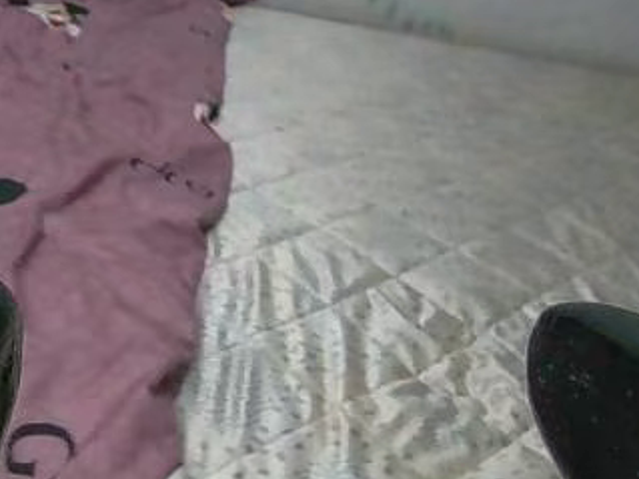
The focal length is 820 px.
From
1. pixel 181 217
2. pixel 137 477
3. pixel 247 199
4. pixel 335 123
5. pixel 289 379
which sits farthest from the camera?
pixel 335 123

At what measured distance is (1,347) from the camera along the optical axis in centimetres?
8.9

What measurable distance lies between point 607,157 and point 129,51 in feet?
2.21

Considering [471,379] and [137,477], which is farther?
[471,379]

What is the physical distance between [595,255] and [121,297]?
537 mm

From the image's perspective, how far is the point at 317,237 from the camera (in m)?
0.81

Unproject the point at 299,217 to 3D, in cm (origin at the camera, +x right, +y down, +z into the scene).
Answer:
(-2.4, -2.2, 83.8)

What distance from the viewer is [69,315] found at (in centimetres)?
58.7

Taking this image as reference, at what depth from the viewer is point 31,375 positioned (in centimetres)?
52.8

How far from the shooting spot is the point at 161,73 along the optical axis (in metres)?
1.03

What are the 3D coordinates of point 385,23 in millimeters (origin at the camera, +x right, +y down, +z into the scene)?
(114, -392, 1497)

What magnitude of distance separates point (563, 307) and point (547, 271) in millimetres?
779

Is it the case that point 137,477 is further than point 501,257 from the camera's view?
No

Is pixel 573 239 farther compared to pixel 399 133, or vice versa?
pixel 399 133

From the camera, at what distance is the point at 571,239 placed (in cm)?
92.4

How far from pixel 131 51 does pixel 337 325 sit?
0.57m

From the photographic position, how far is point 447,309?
75.0cm

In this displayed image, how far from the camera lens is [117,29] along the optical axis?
1129 millimetres

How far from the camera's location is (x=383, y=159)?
100.1 centimetres

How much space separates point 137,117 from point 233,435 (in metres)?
0.47

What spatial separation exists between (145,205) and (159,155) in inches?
4.35

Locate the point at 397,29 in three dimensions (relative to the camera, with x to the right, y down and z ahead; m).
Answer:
(0.136, -0.382, 1.504)

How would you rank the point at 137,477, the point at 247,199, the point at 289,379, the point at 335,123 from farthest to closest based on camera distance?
the point at 335,123 → the point at 247,199 → the point at 289,379 → the point at 137,477
